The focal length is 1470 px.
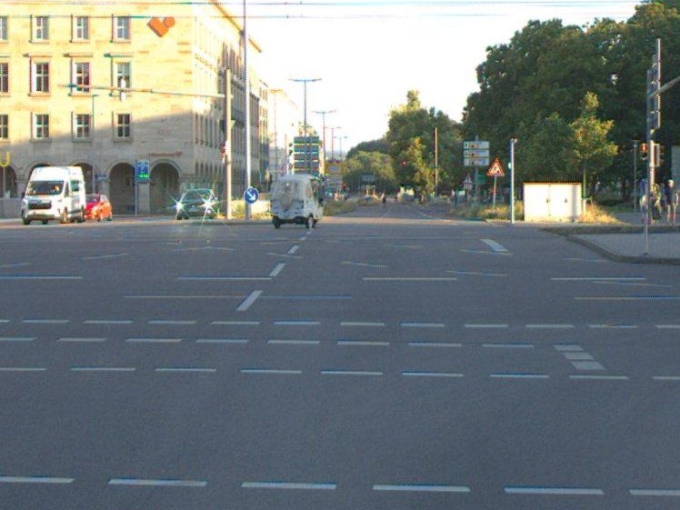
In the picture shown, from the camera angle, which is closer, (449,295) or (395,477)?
(395,477)

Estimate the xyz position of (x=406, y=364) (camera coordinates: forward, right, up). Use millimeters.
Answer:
(12807, 585, -902)

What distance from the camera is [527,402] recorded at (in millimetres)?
10799

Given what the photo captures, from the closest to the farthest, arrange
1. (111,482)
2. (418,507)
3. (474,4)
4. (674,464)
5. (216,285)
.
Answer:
(418,507) < (111,482) < (674,464) < (216,285) < (474,4)

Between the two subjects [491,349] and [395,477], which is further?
[491,349]

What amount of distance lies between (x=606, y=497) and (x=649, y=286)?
1360cm

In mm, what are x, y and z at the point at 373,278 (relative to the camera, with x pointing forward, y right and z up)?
(22882, 526, -344)

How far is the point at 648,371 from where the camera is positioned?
12436 millimetres

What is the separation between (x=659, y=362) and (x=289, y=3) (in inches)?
945

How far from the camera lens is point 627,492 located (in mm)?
7697

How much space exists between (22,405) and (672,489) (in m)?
4.82

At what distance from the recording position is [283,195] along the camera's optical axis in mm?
49096

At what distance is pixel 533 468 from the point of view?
838 centimetres

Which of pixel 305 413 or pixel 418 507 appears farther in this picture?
pixel 305 413

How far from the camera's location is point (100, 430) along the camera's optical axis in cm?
944

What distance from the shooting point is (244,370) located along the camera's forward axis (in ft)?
40.5

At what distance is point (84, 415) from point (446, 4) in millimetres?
27257

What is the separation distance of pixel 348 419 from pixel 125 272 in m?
15.0

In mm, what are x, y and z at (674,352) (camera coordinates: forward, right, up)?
(13751, 3152, -873)

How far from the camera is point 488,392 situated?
37.5 feet

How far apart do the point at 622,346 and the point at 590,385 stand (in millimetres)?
2718

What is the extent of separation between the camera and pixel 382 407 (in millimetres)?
10470

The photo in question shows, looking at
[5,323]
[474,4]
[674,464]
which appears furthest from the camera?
[474,4]
